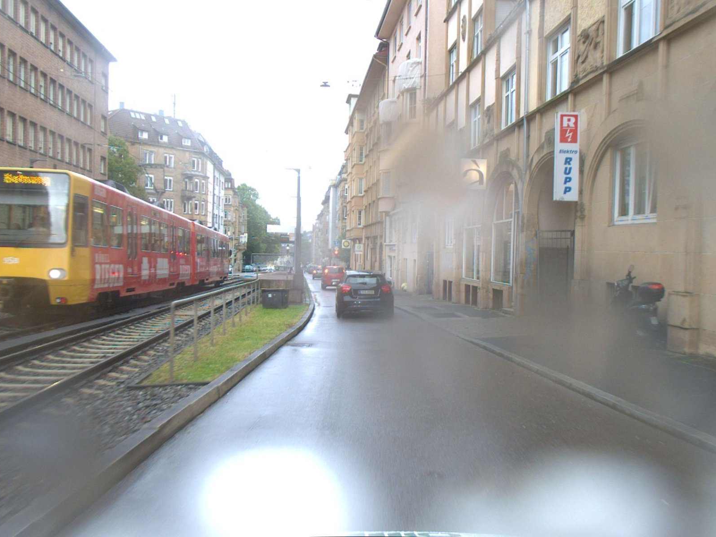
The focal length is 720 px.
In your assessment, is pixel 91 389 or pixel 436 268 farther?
pixel 436 268

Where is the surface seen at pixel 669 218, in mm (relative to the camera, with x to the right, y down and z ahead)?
(5496, -845, 12699)

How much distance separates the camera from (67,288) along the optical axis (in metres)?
16.9

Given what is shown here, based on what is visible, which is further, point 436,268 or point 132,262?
point 436,268

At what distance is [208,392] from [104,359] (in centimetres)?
504

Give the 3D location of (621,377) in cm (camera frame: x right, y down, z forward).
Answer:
(361, 143, 985)

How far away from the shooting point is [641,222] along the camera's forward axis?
1398cm

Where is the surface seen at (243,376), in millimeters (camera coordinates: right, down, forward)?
(-1540, 1376, 9705)

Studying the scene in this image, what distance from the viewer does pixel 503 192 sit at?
82.2 ft

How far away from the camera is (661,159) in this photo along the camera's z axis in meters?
13.0

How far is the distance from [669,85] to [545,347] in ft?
16.3

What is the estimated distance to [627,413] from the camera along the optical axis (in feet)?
26.2

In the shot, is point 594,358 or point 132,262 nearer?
point 594,358

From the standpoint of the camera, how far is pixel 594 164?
15.7 metres

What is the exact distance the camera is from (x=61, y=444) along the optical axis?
245 inches

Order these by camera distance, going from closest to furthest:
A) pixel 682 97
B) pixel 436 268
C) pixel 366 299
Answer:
pixel 682 97
pixel 366 299
pixel 436 268

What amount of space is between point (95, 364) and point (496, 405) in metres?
6.67

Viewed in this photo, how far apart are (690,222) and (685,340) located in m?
1.85

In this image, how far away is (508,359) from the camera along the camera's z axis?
40.9 ft

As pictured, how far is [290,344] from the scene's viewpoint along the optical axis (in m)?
14.4

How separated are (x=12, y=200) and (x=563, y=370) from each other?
13218 mm

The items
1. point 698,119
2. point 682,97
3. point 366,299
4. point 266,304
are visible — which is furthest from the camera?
point 266,304

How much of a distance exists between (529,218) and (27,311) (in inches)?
525
